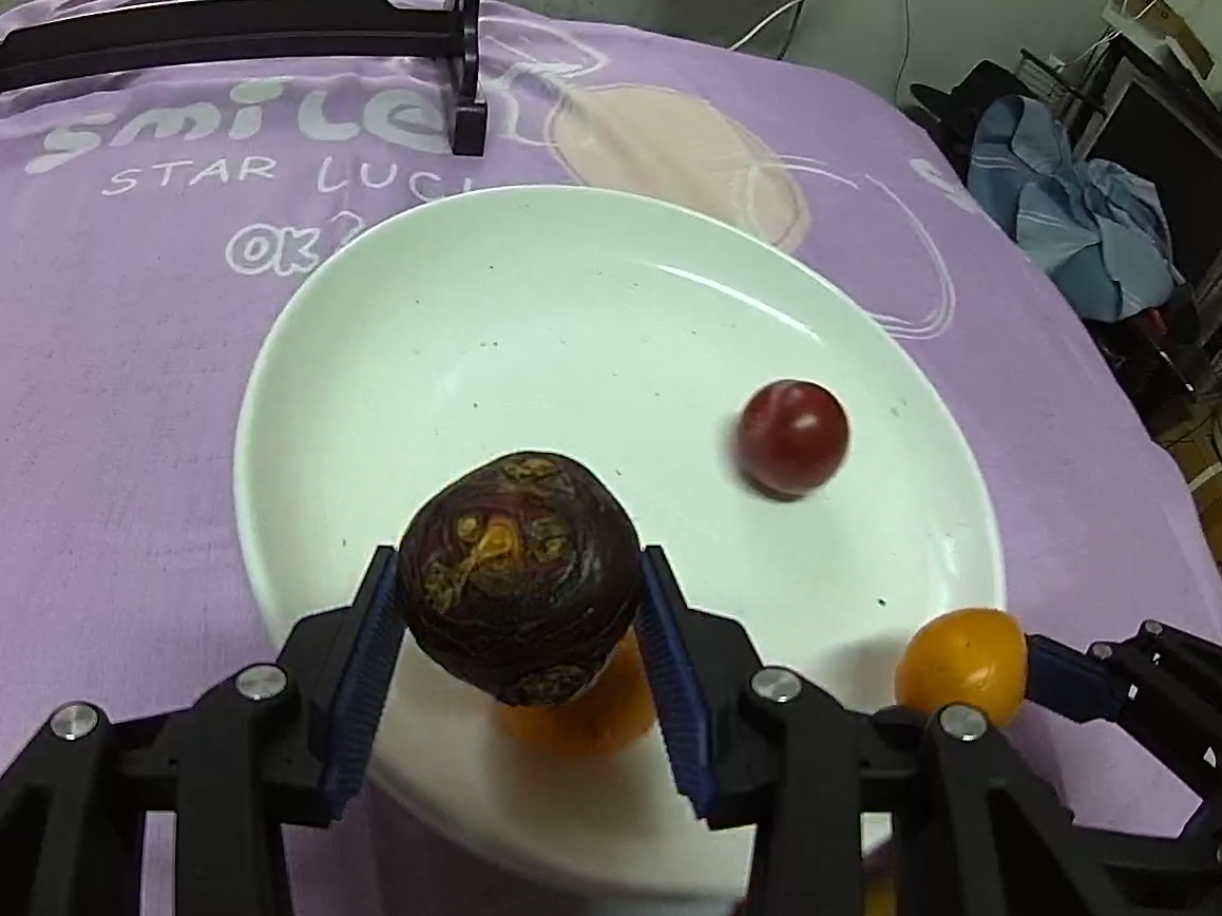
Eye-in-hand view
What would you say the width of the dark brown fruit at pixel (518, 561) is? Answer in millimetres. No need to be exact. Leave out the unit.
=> 42
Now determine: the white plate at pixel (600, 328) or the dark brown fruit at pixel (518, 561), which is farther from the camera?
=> white plate
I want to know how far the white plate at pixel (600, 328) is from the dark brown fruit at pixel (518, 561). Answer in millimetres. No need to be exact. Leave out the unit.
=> 157
